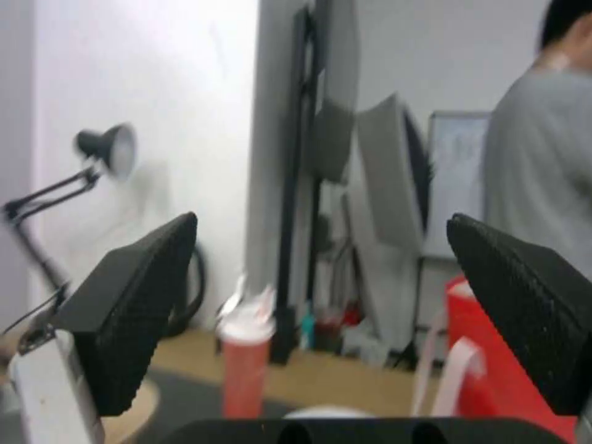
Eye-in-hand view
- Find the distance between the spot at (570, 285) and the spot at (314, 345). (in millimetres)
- ~1283 mm
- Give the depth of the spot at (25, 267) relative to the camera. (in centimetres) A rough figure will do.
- ~109 cm
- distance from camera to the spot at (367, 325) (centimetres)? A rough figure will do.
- ~245 cm
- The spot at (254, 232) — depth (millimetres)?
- ~970 mm
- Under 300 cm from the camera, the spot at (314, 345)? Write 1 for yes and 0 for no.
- 1
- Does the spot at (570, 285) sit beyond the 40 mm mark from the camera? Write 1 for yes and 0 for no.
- 1
